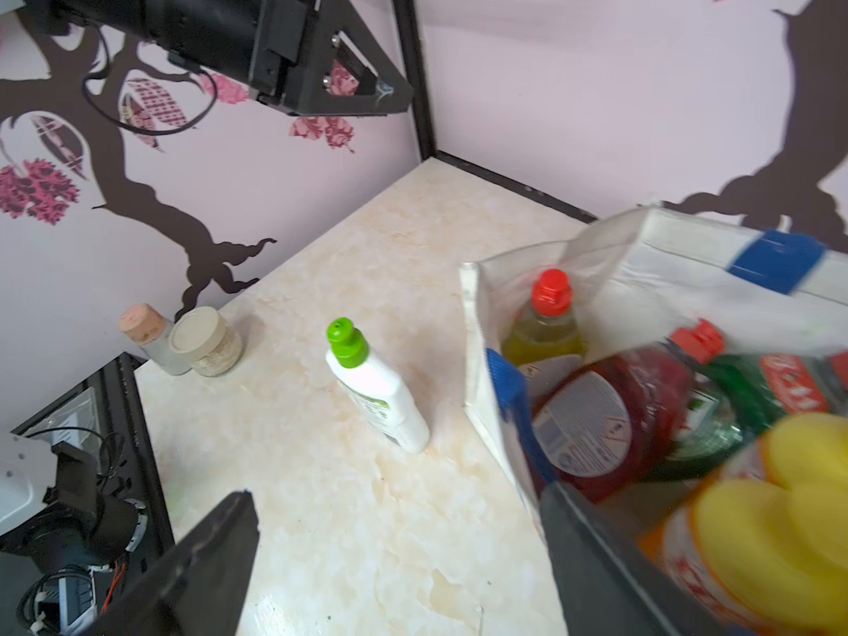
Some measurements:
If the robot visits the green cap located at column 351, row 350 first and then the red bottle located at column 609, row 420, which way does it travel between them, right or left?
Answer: Right
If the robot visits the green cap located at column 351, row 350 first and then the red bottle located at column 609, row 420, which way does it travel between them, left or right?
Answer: Right
